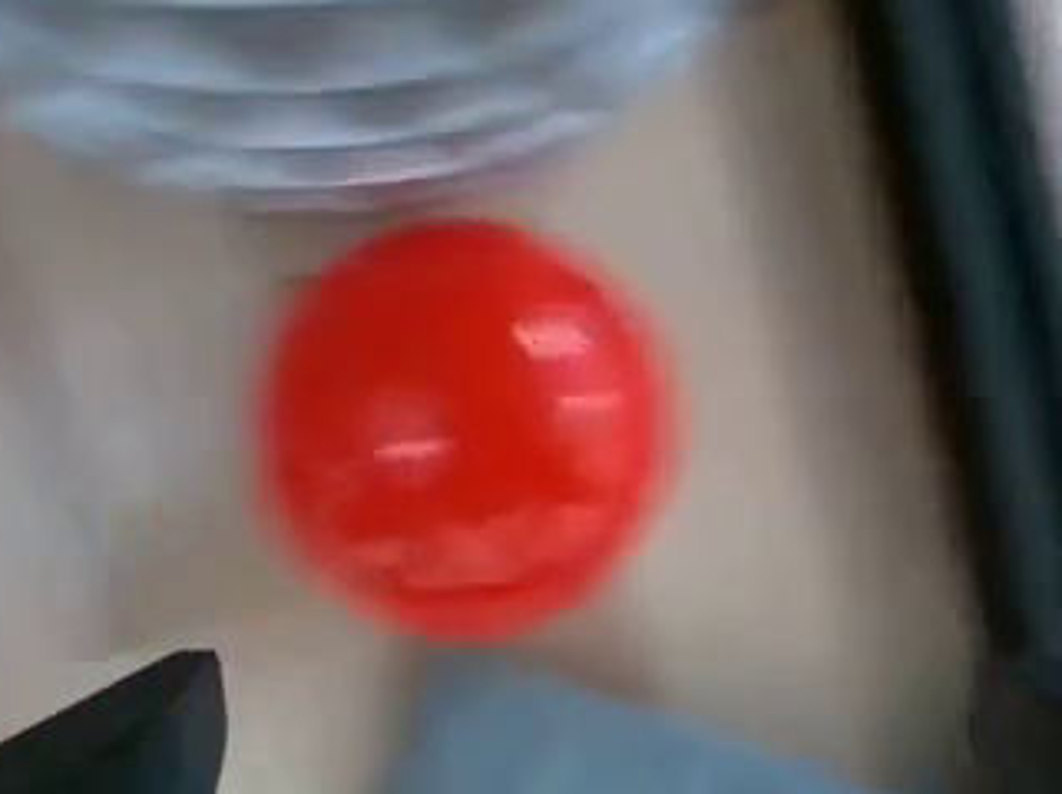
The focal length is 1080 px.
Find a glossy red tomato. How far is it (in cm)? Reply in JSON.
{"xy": [461, 405], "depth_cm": 12.5}
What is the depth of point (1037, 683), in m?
0.098
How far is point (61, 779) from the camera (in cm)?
7.5
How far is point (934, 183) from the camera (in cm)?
16.2
